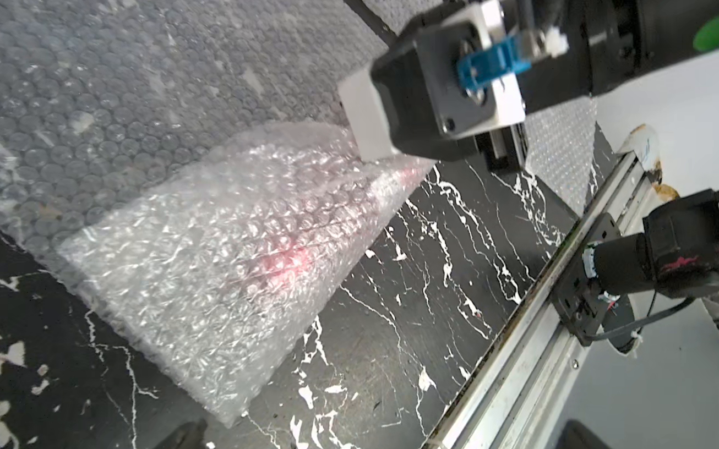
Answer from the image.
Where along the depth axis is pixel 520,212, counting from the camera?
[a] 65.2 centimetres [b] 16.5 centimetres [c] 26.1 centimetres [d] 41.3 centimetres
[d] 41.3 centimetres
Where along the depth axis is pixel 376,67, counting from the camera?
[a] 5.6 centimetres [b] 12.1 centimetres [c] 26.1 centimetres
[b] 12.1 centimetres
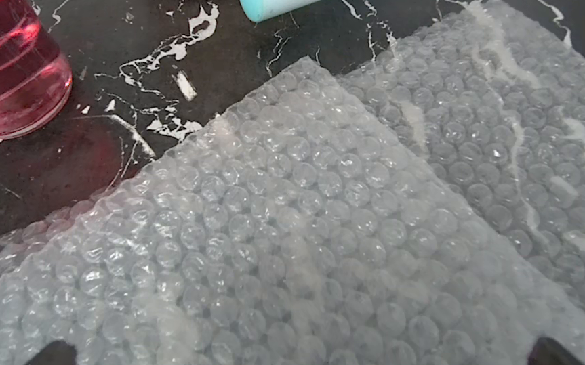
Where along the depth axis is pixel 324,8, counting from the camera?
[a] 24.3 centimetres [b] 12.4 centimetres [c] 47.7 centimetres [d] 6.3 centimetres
[a] 24.3 centimetres
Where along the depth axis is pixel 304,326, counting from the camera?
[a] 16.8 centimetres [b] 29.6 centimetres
[a] 16.8 centimetres
